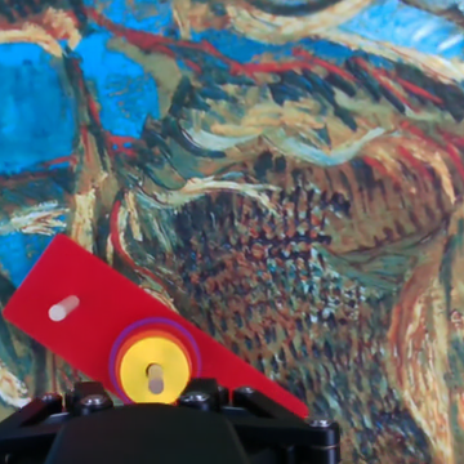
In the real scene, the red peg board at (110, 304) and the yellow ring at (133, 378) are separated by 0.049 m, point to point.
